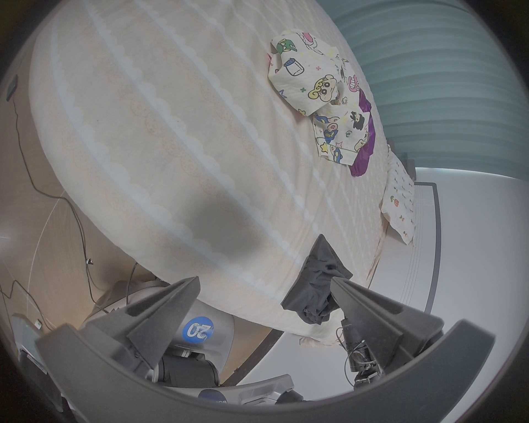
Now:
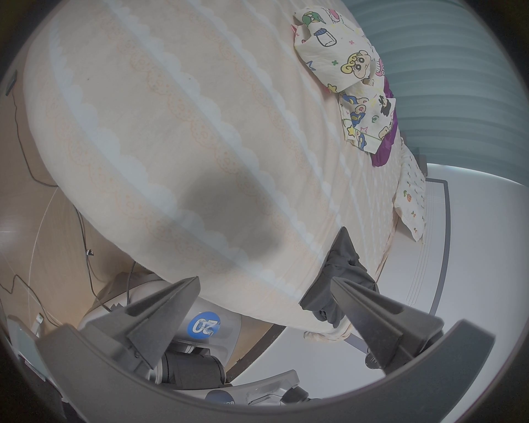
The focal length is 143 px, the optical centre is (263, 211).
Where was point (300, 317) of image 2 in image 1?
[285, 318]
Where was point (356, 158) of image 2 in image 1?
[332, 171]
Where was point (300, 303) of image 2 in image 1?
[282, 304]
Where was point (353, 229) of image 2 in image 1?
[333, 236]
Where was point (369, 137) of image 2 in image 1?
[345, 150]
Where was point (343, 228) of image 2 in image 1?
[321, 235]
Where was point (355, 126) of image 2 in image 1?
[329, 142]
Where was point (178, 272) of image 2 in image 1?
[173, 272]
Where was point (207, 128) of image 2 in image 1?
[193, 161]
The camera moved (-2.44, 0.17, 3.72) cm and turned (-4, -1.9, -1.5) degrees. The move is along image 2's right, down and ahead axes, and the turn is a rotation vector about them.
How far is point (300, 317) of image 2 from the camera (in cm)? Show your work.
Same point in image 1: (285, 318)
Lens distortion: too large to triangulate
Depth by eye ≈ 25.2 cm
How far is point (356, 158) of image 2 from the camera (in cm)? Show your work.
Same point in image 1: (332, 171)
Lens distortion: too large to triangulate
Depth by eye ≈ 27.0 cm
